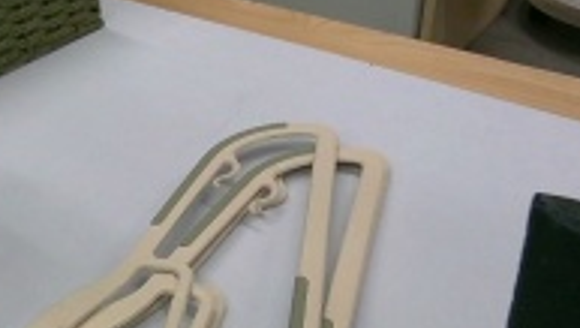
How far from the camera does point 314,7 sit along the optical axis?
5.533 feet

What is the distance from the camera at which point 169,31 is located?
543mm

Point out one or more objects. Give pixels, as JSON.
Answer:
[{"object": "hangers", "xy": [332, 227]}]

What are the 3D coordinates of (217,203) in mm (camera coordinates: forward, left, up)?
(350, 39, -21)

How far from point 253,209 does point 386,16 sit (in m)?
1.340

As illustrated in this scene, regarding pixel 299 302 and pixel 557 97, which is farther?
pixel 557 97

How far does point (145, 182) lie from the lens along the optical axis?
0.374 m

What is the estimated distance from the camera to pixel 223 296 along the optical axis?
0.304 meters

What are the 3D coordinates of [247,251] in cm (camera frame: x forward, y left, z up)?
(32.9, 2.2, -4.4)

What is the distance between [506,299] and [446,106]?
0.547 ft

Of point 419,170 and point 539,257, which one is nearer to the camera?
point 539,257

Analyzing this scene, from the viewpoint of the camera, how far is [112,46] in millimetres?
521

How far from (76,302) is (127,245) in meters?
0.048

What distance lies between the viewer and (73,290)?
297 mm

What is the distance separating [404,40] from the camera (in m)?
0.576

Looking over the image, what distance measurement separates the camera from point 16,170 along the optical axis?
1.244 ft

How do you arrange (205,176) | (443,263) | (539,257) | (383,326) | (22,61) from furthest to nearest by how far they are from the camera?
(22,61) > (205,176) > (443,263) > (383,326) > (539,257)

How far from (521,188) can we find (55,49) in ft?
1.168
